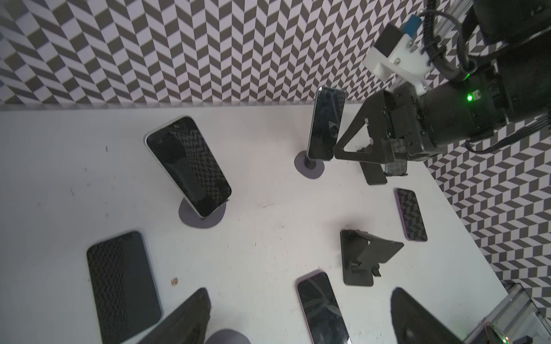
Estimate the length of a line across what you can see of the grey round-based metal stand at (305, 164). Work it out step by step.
Physical span ≈ 8.2 cm
Edges: (295, 158), (322, 173)
Span in the image = √((322 - 295)² + (173 - 158)²) = 31 px
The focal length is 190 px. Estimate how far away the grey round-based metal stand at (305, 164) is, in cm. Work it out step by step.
Depth = focal length × physical span / span in the image = 190 × 8.2 / 31 = 50.3 cm
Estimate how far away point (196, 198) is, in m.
0.314
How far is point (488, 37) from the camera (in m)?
0.145
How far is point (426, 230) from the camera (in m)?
0.552
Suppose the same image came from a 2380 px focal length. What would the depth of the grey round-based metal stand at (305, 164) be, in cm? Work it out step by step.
Depth = focal length × physical span / span in the image = 2380 × 8.2 / 31 = 629.5 cm
